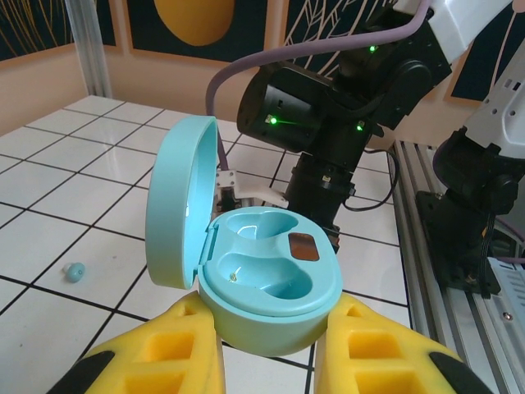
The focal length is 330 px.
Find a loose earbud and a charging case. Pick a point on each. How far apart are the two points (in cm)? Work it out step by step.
Loose earbud: at (75, 272), depth ≈ 34.5 cm
Charging case: at (271, 279), depth ≈ 9.0 cm
Offset across the image ≈ 20.9 cm
Depth offset = 34.5 - 9.0 = 25.5 cm
Distance = √(offset across the image² + depth offset²) = √(20.9² + 25.5²) = 33.0 cm
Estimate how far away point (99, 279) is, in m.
0.354
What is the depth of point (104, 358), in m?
0.062
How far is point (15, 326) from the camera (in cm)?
30.3
